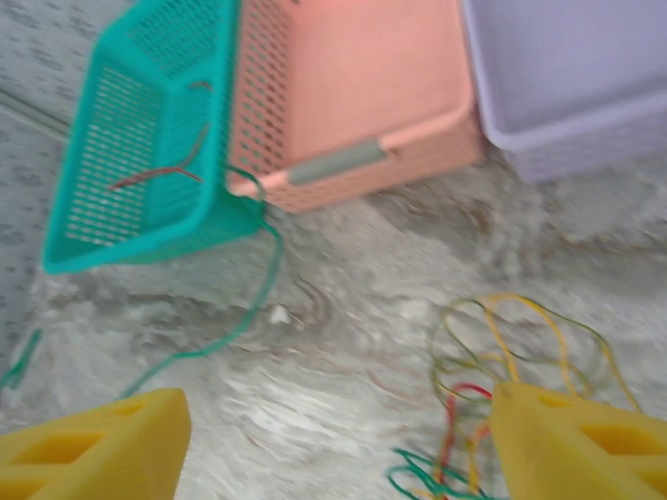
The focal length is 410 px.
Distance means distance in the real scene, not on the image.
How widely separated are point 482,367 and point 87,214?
1.508 ft

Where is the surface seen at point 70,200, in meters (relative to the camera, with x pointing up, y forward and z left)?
(0.058, 0.468, 0.307)

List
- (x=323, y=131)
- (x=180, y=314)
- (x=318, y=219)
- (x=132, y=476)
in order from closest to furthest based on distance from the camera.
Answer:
(x=132, y=476) < (x=318, y=219) < (x=323, y=131) < (x=180, y=314)

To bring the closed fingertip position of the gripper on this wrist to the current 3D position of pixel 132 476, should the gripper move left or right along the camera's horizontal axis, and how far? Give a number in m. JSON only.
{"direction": "left", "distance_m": 0.037}

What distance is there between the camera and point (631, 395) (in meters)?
0.235

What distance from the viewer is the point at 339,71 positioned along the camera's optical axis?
1.421 ft

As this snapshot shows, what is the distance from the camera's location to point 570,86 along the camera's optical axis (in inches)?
11.83

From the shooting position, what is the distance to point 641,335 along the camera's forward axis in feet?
0.790

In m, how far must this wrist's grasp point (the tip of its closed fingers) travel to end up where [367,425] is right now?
0.240

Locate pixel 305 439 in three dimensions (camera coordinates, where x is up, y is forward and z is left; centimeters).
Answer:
(-15.5, 33.4, 2.4)

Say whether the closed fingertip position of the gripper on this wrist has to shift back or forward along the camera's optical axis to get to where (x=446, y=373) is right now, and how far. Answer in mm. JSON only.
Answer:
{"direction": "forward", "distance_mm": 199}

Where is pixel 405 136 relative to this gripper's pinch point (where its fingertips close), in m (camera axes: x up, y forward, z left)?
(0.111, 0.176, -0.046)

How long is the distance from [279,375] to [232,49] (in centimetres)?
30.8

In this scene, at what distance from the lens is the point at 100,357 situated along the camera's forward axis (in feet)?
1.676

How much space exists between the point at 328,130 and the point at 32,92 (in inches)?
25.58

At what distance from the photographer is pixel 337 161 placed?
0.960 feet

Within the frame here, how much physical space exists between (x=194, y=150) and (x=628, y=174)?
0.462 meters

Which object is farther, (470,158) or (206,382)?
(206,382)

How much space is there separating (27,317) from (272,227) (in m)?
0.498

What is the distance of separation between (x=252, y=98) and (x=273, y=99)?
0.120 feet

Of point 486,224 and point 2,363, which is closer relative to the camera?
point 486,224

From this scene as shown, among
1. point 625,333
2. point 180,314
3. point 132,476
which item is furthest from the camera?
point 180,314

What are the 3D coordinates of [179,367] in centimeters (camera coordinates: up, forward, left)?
(-12.5, 43.4, 16.6)

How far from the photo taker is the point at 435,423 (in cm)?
28.6

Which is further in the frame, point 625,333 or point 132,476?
point 625,333

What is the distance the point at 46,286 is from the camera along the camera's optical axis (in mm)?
640

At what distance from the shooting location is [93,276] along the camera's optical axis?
57.6 cm
